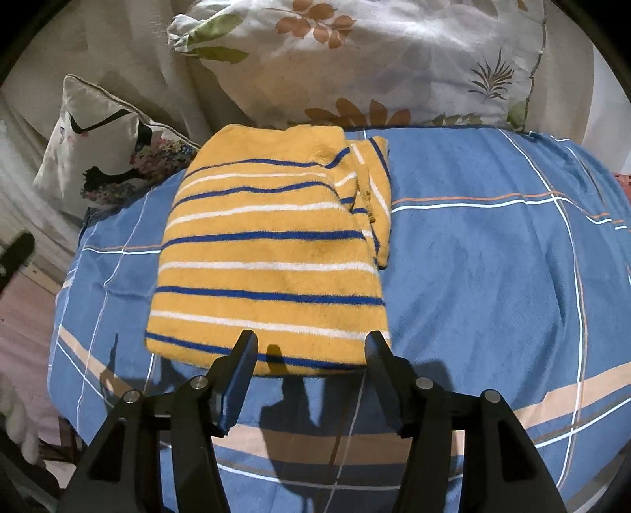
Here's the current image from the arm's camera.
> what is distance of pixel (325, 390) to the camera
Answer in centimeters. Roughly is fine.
16 centimeters
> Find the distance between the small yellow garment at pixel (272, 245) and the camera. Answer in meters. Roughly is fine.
0.16 meters
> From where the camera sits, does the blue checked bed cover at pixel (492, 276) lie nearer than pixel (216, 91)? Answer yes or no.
Yes
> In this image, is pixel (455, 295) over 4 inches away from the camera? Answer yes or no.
Yes
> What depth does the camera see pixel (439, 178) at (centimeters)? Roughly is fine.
22 centimeters
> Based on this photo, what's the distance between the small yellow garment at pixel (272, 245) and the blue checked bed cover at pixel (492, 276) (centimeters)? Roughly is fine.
17 centimeters
